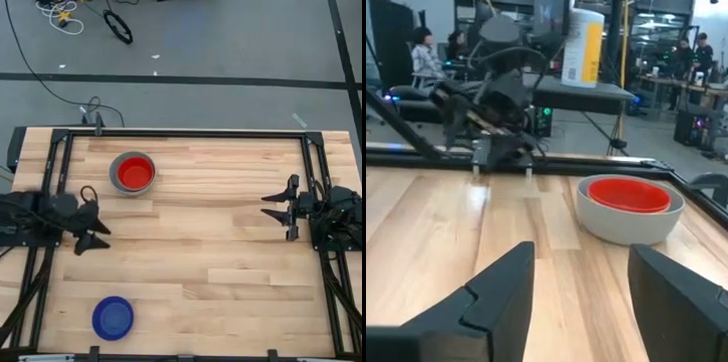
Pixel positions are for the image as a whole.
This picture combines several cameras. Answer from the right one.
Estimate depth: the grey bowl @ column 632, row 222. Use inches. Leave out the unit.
18.9
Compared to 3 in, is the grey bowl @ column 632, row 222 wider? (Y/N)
Y
